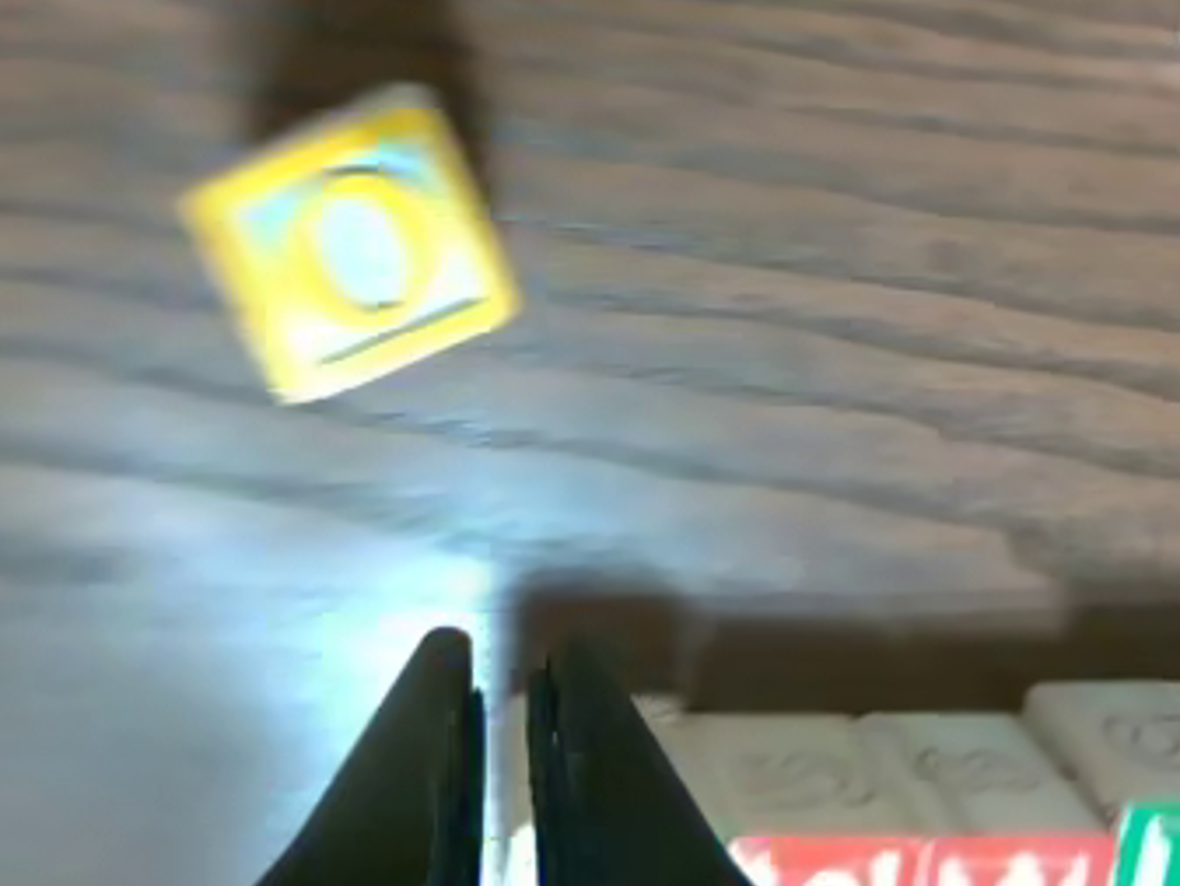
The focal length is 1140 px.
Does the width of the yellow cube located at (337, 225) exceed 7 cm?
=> no
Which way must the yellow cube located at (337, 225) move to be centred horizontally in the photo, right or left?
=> right
